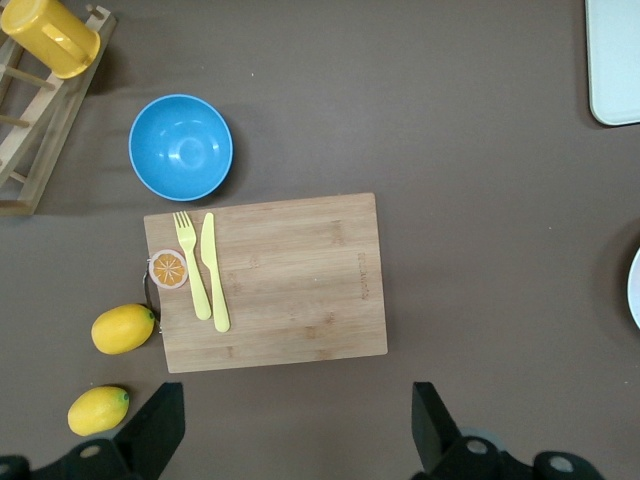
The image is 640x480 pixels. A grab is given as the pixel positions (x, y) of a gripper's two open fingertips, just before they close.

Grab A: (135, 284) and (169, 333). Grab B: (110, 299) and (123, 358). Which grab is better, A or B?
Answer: B

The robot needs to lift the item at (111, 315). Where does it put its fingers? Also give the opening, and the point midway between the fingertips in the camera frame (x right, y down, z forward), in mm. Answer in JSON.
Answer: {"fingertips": [[109, 301], [144, 350]], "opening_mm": 86, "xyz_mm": [-285, 119, 559]}

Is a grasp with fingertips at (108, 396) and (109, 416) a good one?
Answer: No

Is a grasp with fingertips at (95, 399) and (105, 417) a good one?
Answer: No

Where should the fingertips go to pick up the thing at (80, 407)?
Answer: [[82, 386], [123, 426]]

